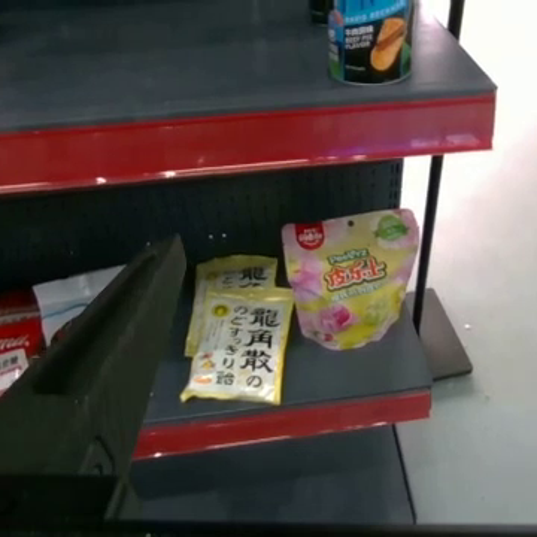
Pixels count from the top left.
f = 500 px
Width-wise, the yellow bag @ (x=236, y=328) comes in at 12.2 centimeters.
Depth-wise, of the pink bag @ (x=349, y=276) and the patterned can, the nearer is the patterned can.
